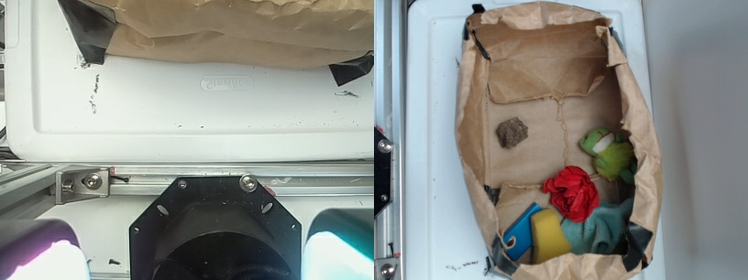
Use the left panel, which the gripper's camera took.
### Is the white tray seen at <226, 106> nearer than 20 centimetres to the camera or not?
No

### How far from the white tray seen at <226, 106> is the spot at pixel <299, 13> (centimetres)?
~13.9 centimetres

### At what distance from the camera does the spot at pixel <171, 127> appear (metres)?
I'd say 0.285 metres.

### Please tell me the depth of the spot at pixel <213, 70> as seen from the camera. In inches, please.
I'd say 11.1 inches.

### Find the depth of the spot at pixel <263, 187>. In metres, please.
It's about 0.277 metres away.

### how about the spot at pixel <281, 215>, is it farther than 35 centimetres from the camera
No

